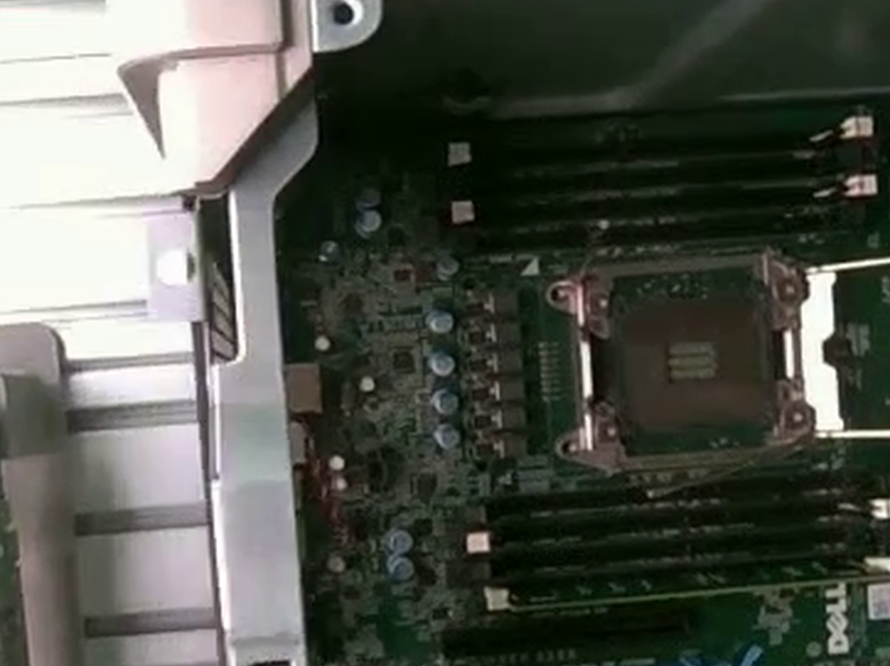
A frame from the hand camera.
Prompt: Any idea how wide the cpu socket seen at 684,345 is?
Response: 82 millimetres.

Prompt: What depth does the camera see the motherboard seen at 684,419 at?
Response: 354 millimetres.

